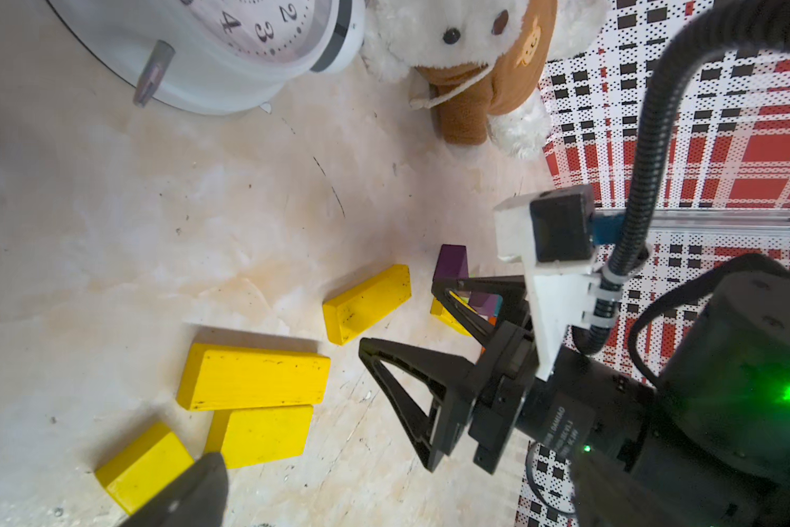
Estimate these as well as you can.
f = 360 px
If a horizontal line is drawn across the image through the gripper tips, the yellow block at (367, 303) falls above it.
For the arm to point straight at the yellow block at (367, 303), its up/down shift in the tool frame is 2 inches down.
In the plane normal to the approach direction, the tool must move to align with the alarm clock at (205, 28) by 3 inches left and 4 inches up.
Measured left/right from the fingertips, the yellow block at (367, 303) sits 1 inch left.
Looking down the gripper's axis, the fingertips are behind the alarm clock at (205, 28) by 4 inches.
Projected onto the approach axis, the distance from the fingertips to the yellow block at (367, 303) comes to 7 inches.
